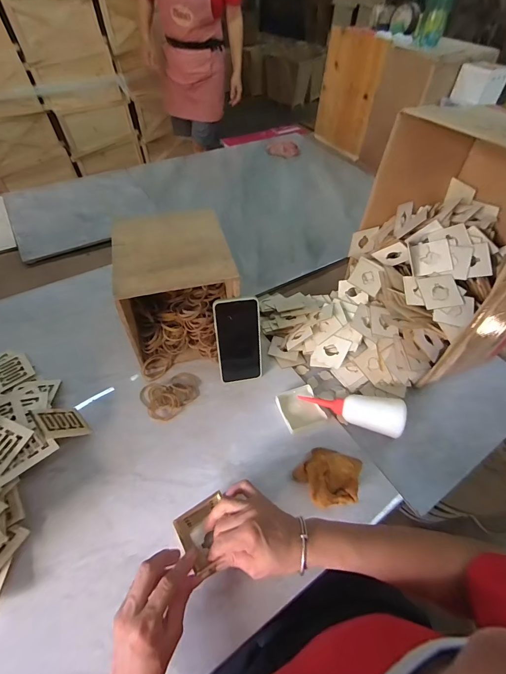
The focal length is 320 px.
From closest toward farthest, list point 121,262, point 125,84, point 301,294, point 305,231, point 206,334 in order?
point 121,262 < point 206,334 < point 301,294 < point 305,231 < point 125,84

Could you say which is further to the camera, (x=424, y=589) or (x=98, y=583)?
(x=98, y=583)

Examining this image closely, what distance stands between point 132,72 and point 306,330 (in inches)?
82.34

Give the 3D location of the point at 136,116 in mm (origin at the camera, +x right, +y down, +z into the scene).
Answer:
(-747, -1421, 2055)

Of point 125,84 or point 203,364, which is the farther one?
point 125,84

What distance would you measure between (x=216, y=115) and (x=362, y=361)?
2.007 meters

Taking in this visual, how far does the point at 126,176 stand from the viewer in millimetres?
1128

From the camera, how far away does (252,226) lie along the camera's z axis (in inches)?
39.30

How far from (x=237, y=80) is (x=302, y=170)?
104.4 cm

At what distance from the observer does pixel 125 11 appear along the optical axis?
1757 mm

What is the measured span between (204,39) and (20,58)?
917mm

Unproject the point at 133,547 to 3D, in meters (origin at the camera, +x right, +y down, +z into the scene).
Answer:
(-0.165, 0.291, 0.454)

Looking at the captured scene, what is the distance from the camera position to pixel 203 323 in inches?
24.73

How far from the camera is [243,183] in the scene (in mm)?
1159

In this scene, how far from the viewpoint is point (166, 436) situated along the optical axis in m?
0.562

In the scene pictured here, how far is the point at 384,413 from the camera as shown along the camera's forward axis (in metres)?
0.537

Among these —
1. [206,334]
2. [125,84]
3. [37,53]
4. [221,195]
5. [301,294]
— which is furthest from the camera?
[125,84]

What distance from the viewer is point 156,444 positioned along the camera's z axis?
55.3 centimetres

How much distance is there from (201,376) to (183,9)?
1896 mm

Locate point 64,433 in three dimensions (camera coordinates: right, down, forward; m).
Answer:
(-0.303, 0.154, 0.522)

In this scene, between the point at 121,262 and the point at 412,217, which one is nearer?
the point at 121,262

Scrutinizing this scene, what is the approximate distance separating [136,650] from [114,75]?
2495 millimetres

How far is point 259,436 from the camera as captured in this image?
568 millimetres
